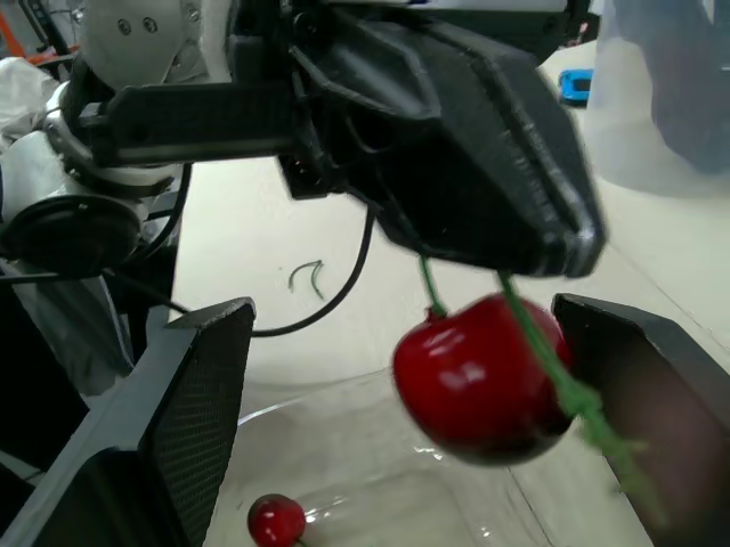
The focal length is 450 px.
Query: In terms of distance from the camera, by what margin does the point at column 236, row 396 exceed the point at column 179, row 501?
Result: about 2.5 centimeters
Query: Identify the one closer to the camera: the point at column 692, row 109 or the point at column 285, row 136.
Result: the point at column 285, row 136
Query: Is the point at column 113, row 202 at less than 10 centimeters from the camera?
Result: no
Query: Is it the point at column 707, row 326 or the point at column 718, row 128 that's farther from the camera?
Result: the point at column 718, row 128
Query: How far apart are the point at column 179, row 501 and the point at column 718, row 128 in real space, point to point?
Result: about 47.2 centimeters
